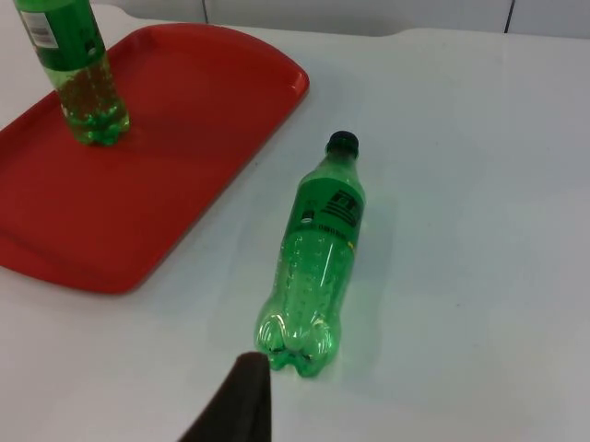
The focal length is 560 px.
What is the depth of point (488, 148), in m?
0.57
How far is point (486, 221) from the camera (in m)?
0.51
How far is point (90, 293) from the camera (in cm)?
48.1
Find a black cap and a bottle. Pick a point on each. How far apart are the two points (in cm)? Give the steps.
Black cap: pixel (343, 142), depth ≈ 53.0 cm
Bottle: pixel (298, 324), depth ≈ 40.1 cm
Gap across the image ≈ 15.9 cm
Depth gap = 53.0 - 40.1 = 12.9 cm
Straight-line distance = √(gap across the image² + depth gap²) = √(15.9² + 12.9²) = 20.5 cm
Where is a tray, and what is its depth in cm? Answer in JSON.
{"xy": [93, 216], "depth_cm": 53.4}
